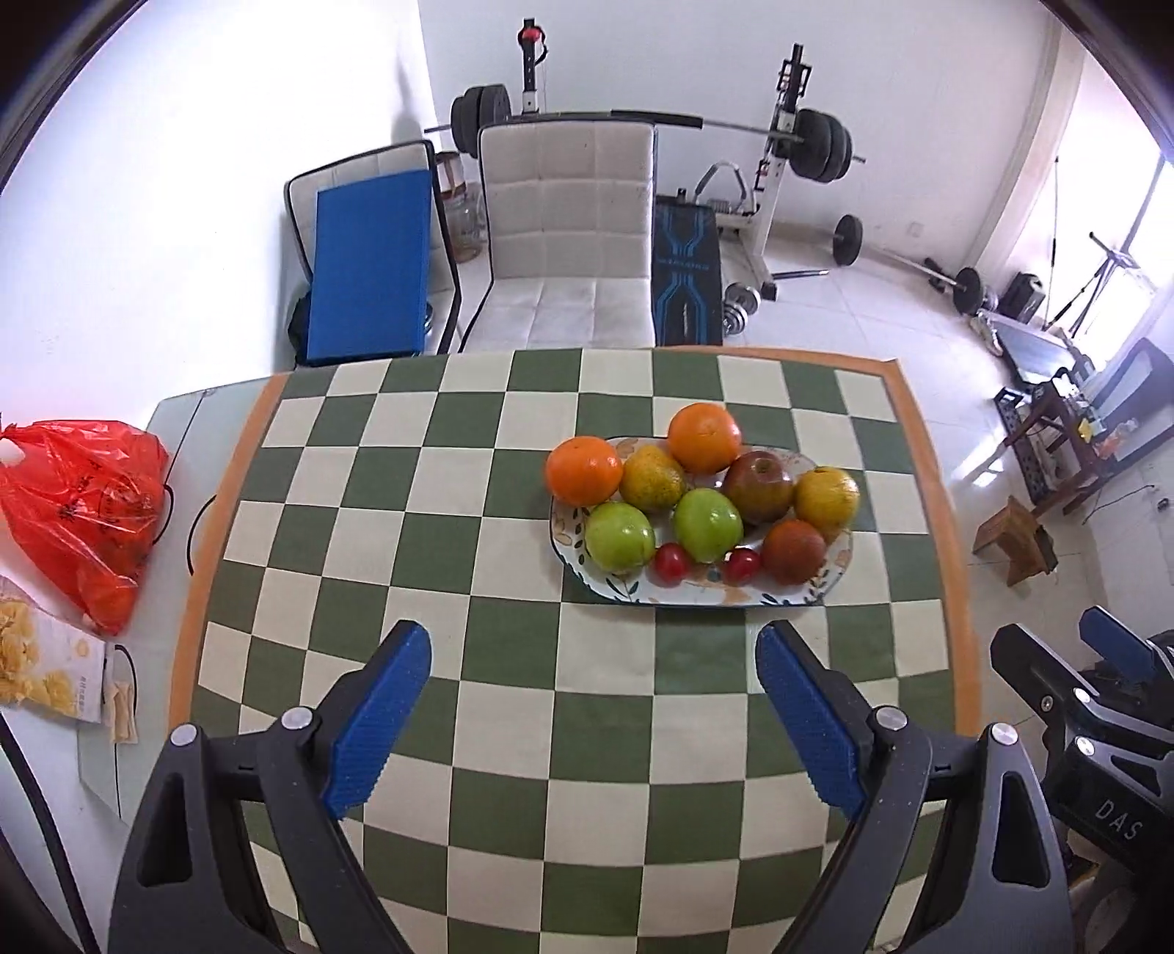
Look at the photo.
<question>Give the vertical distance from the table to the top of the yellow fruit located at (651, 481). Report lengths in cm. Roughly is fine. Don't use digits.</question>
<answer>six centimetres</answer>
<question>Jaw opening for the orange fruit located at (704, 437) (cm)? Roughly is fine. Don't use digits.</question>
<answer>six centimetres</answer>
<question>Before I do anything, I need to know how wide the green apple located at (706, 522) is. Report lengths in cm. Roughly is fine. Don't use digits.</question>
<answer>five centimetres</answer>
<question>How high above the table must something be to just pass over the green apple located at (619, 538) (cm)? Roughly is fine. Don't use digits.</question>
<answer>six centimetres</answer>
